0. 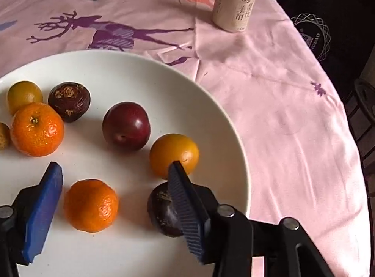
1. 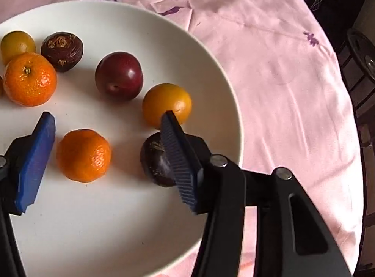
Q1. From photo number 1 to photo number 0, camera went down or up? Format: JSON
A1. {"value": "up"}

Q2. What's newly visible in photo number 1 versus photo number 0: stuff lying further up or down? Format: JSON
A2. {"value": "down"}

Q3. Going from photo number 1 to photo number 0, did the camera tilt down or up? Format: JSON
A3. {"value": "up"}

